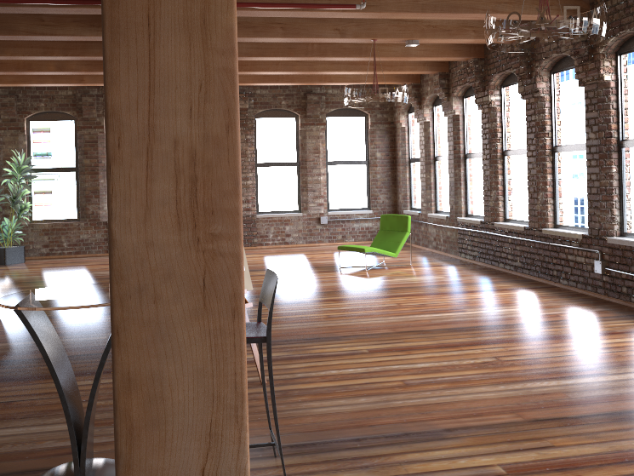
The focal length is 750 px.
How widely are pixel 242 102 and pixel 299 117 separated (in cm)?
124

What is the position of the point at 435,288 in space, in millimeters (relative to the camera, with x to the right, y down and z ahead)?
(1481, 624, 9498)

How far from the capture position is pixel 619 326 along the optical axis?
6.92 m

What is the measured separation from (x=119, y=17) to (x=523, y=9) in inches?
146

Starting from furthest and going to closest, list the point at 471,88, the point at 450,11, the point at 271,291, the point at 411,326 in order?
the point at 471,88, the point at 450,11, the point at 411,326, the point at 271,291

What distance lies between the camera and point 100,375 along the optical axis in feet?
11.5

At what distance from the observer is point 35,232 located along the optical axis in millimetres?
14611

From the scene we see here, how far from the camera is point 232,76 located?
1.66 m

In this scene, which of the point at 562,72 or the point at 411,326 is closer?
the point at 411,326

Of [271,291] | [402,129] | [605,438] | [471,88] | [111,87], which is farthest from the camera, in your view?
[402,129]

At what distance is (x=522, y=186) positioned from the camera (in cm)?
1051

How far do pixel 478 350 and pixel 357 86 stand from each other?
401cm

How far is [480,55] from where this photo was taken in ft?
36.0

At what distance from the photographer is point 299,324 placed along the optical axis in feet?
24.6

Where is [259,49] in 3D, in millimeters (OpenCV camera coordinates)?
(-808, -2622, 10362)

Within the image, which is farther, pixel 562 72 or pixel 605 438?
pixel 562 72

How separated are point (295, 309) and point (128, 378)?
6645 mm

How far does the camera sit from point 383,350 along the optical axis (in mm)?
6281

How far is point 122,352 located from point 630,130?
7.51 meters

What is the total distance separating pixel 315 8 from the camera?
6.90m

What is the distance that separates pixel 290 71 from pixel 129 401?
1069cm

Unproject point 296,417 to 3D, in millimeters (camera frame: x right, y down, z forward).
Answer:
(-122, 1075, 4633)

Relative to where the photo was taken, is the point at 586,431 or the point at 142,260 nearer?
the point at 142,260
